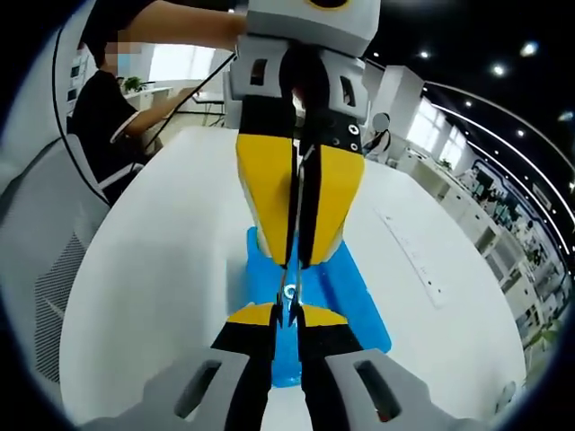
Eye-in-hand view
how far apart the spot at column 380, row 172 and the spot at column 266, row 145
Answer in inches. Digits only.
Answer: 32.1
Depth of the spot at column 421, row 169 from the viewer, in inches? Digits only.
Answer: 89.1
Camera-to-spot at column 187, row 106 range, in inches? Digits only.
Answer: 128.4
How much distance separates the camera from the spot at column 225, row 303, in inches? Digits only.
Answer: 7.3
